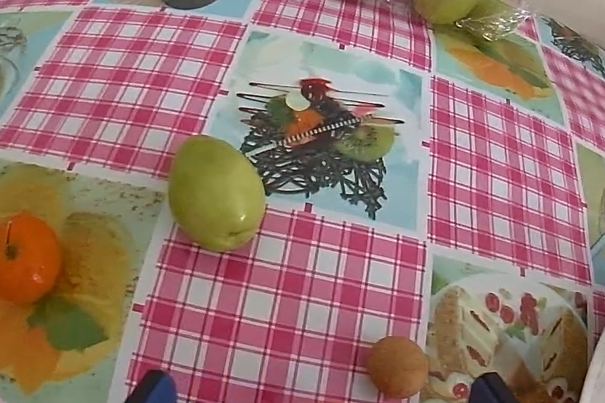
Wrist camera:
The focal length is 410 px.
Prompt: From the middle of the image, which direction, left or right, should a sideways sweep go so that it reaches the border having never met the small brown fruit at (397, 366)?
Response: Left.

Prompt: Imagine a barrier running down the left edge of the frame. Which would be nearer to it sideways, the green fruit at (216, 193) or the small brown fruit at (397, 366)?
Response: The green fruit.

Prompt: Scanning this photo from bottom to top, which of the small brown fruit at (397, 366) or the green fruit at (216, 193) do you reach last?
Response: The green fruit.

